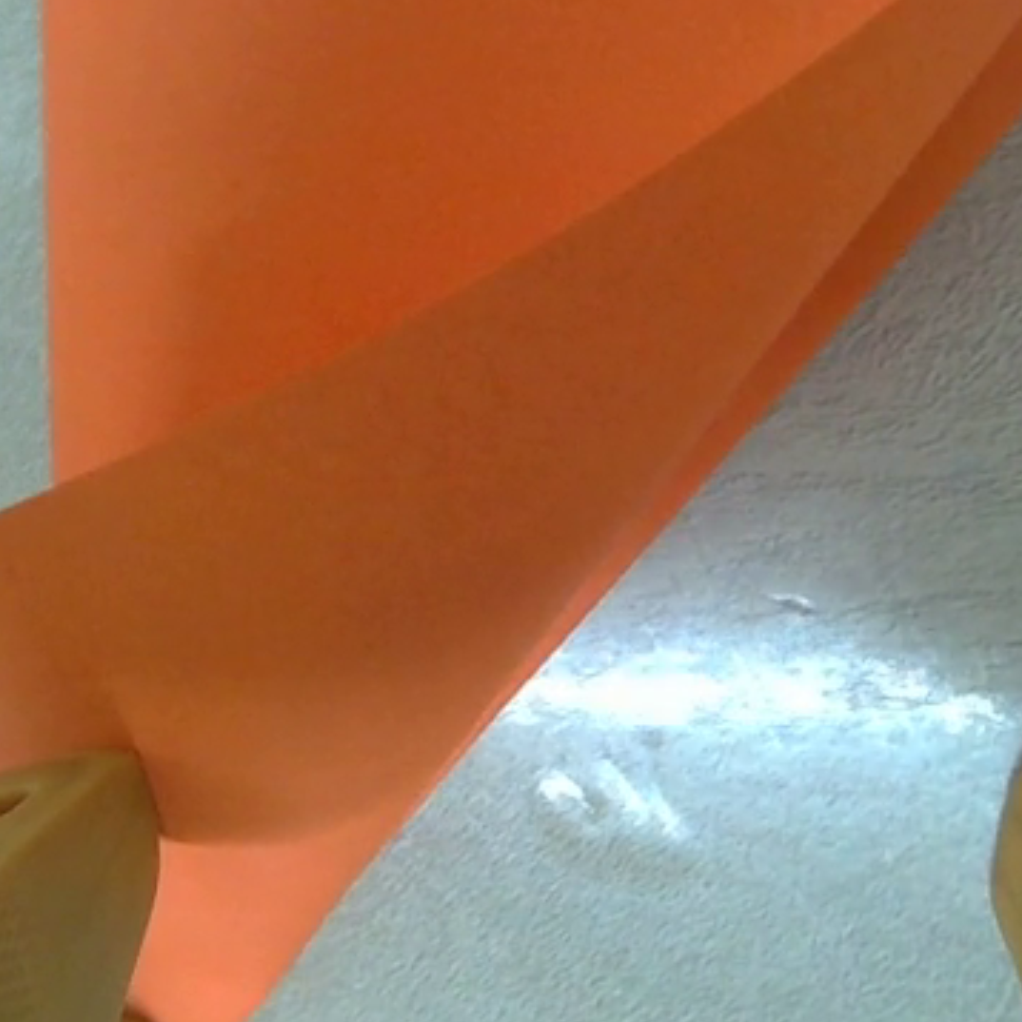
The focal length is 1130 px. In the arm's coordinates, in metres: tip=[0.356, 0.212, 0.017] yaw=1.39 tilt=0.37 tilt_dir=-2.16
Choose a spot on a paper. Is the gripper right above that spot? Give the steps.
Paper: at (529, 206)
Going straight down, the gripper lands at: (622, 739)
Error right in the image ≈ -0.006 m
Error up in the image ≈ 0.049 m
Image right, in the arm's axes = (cos(yaw), sin(yaw)) = (cos(1.39), sin(1.39)) = (0.180, 0.984)
Image up, in the arm's axes = (-sin(yaw), cos(yaw)) = (-0.984, 0.180)
Move = error right × image right + error up × image up = -0.006 × (0.180, 0.984) + 0.049 × (-0.984, 0.180) = (-0.049, 0.003) m
New position = tip + move = (0.356, 0.212) + (-0.049, 0.003) = (0.307, 0.215) m
Length of the move = √((-0.049)² + 0.003²) = 0.049 m
Lined up (within 0.02 m)? 0.049 ≥ 0.02, so no
